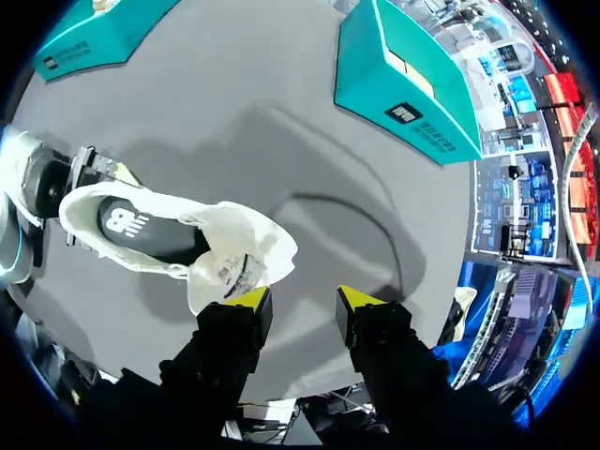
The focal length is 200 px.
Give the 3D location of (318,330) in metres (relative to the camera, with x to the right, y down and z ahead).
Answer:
(0.025, 0.207, 0.316)

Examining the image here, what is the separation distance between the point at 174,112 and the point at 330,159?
0.258 m

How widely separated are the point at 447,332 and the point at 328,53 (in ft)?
5.801

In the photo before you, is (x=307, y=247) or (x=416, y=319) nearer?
(x=307, y=247)

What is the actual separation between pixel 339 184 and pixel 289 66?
0.234 m

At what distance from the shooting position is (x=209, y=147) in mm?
242

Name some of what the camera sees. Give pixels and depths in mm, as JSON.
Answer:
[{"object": "dark insole", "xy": [142, 224], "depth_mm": 181}]

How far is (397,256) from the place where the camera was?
0.383 m

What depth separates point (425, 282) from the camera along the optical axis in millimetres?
438

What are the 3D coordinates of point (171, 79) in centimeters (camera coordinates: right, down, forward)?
(-21.1, -21.7, 20.5)

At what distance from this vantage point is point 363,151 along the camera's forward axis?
0.340m

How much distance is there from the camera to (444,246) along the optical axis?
47.1cm

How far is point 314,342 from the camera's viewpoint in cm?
31.5

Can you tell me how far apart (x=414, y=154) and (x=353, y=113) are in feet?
0.614

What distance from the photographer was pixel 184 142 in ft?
0.745

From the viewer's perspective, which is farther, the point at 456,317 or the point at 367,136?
the point at 456,317

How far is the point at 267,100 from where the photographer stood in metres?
0.270

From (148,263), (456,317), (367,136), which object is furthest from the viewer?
(456,317)
